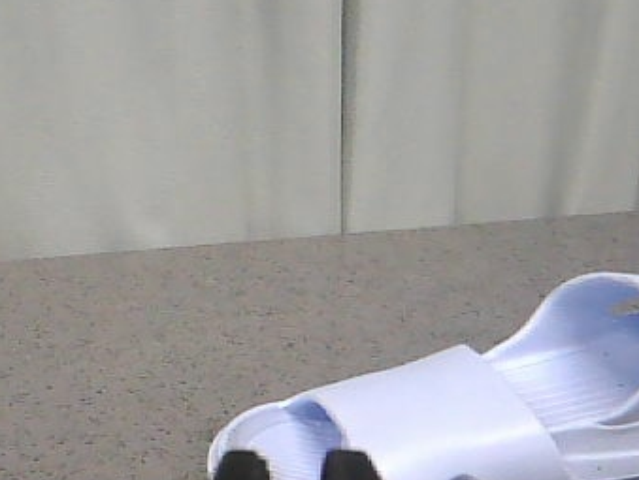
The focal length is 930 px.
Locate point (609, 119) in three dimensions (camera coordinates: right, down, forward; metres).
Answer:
(0.227, -0.094, 0.737)

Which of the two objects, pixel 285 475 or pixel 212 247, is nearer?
pixel 285 475

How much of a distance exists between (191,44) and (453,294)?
23.5cm

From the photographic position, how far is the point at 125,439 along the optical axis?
1.417 feet

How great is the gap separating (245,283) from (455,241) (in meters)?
0.177

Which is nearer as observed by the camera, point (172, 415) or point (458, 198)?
point (172, 415)

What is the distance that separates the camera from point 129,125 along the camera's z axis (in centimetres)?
60.6

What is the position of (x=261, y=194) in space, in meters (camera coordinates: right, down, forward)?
(-0.041, -0.032, 0.656)

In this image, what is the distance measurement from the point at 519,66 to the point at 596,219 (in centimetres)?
14.6

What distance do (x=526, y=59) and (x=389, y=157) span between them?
0.423 feet

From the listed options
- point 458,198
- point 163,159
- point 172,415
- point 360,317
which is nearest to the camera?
point 172,415

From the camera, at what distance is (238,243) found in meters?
0.662

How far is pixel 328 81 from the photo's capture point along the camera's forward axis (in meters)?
0.639

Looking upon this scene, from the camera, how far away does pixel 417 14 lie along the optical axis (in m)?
0.641

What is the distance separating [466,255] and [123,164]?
24.9cm

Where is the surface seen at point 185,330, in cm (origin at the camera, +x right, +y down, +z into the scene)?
(-7.8, 5.2, 53.6)

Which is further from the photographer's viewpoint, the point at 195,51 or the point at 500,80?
the point at 500,80

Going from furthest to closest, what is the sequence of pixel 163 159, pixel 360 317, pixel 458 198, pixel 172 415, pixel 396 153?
1. pixel 458 198
2. pixel 396 153
3. pixel 163 159
4. pixel 360 317
5. pixel 172 415

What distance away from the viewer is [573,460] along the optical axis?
0.353 metres

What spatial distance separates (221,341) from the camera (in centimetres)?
52.6

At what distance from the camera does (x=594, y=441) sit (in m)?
0.353

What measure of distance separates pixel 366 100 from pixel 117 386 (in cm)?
28.3

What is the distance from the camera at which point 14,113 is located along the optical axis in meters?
0.580
